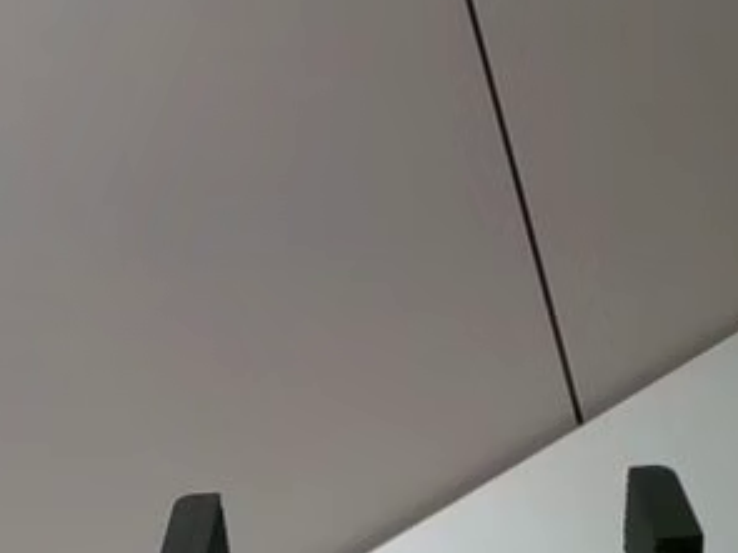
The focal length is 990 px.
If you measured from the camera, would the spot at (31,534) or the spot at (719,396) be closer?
spot at (31,534)
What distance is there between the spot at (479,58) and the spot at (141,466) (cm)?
27.8
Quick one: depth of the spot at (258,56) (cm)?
48.2
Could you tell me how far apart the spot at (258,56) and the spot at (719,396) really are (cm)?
33.7
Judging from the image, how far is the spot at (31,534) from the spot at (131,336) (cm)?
10.6
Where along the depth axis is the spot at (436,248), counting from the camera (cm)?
55.1
